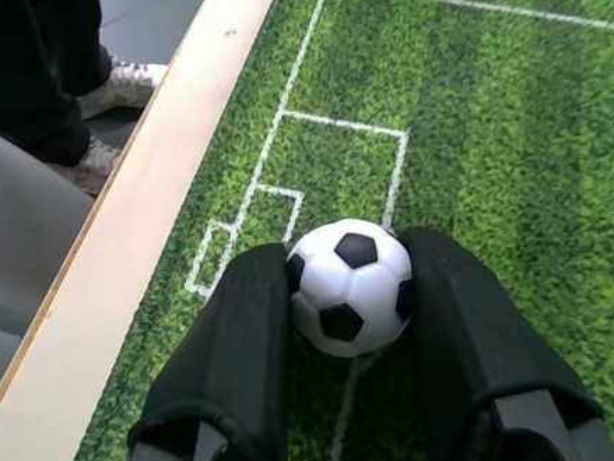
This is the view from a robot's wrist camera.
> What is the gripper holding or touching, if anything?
A small soccer ball
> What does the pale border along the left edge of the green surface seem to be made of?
Light-coloured wood
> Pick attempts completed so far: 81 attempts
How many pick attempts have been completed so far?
81 attempts
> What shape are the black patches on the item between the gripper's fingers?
The black patches are pentagons.
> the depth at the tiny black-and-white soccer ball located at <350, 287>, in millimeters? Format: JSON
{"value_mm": 82}
